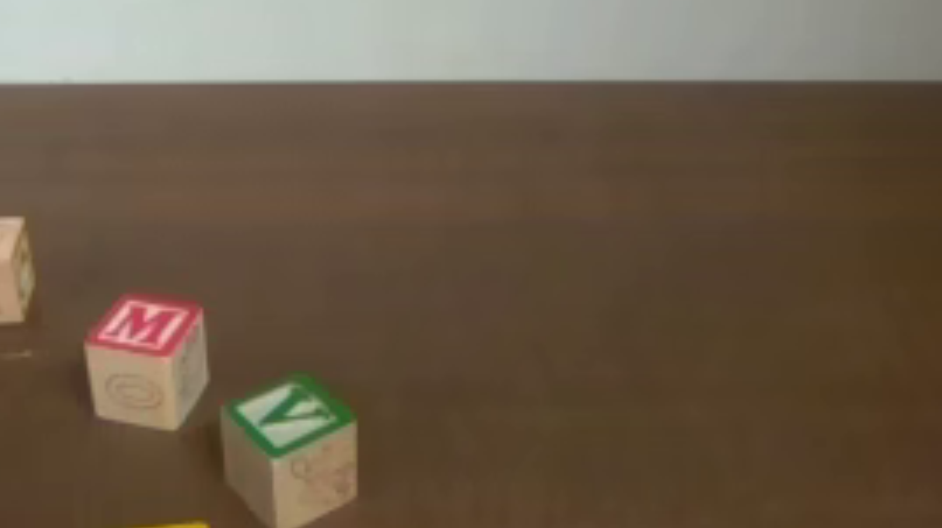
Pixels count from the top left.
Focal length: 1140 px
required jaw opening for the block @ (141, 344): 4 cm
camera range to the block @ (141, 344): 37 cm
